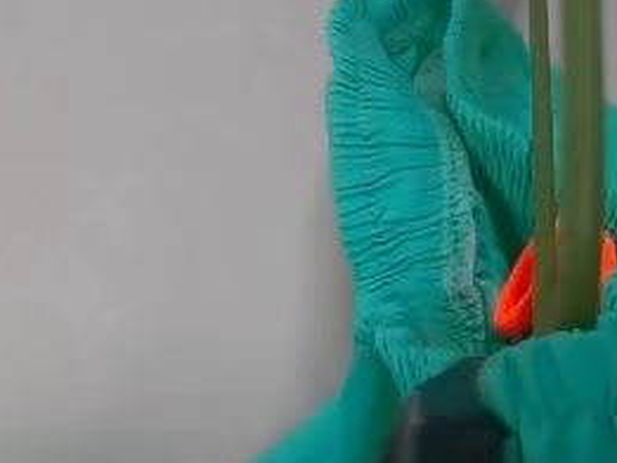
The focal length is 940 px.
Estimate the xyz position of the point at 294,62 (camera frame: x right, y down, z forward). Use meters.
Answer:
(-0.004, -0.051, 0.299)

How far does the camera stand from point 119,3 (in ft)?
1.064

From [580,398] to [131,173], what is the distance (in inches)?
9.36

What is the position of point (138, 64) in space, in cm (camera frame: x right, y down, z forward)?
(-5.3, -5.2, 31.1)

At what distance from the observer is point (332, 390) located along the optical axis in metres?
0.246

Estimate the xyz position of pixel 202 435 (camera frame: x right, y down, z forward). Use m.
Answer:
(-0.028, 0.054, 0.249)

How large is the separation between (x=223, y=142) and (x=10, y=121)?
7.1cm

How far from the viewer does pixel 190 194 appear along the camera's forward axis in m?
0.284

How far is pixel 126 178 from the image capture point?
0.292m

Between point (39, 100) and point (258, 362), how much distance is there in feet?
0.391

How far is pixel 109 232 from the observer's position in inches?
11.22

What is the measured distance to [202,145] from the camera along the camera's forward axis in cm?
29.2

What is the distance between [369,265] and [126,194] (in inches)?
5.74

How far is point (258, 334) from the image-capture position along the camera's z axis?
0.258m

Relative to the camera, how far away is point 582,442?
67mm

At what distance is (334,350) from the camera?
0.823 feet

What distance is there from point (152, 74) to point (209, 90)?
2.1 cm
